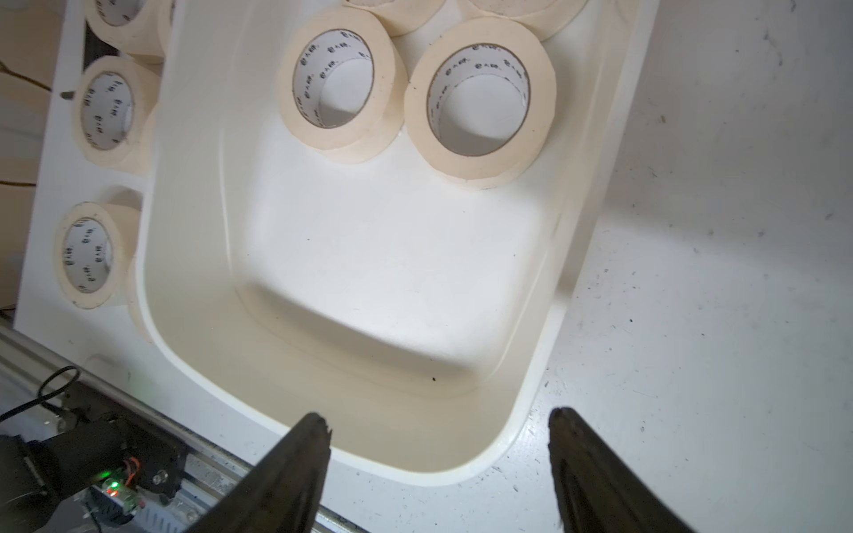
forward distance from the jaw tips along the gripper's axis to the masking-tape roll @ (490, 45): 212 mm
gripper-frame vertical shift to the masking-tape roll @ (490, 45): 124 mm up
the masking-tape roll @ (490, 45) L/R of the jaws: Right
